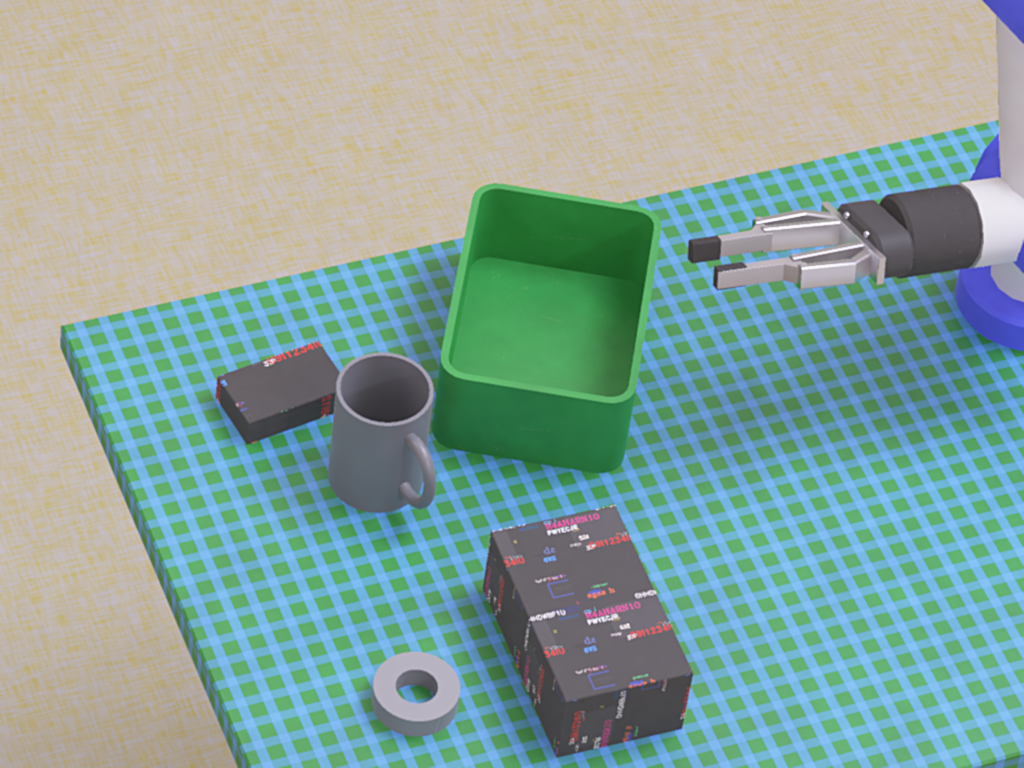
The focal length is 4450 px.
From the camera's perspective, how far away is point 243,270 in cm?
447.8

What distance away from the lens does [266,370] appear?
3.48 metres

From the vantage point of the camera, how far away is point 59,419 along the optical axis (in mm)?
4325

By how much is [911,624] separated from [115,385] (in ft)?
2.13

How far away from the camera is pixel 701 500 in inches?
136.62

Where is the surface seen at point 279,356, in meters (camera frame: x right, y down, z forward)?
(-0.183, -0.022, 3.492)

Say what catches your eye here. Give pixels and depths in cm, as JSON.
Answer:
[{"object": "box", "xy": [279, 392], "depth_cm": 346.8}, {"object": "mug", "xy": [382, 434], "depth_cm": 336.2}]

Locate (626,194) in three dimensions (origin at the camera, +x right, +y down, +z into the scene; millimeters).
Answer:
(118, -196, 4600)

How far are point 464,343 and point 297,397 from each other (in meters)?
0.16

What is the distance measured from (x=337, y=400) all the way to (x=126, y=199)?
1201 millimetres

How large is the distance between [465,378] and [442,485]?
3.65 inches

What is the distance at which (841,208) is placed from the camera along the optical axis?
339.4 cm

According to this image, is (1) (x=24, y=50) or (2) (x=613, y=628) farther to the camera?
(1) (x=24, y=50)

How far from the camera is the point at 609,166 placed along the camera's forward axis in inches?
182.06

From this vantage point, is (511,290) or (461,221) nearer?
(511,290)

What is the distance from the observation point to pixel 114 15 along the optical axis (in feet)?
15.43

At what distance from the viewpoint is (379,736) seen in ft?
10.79
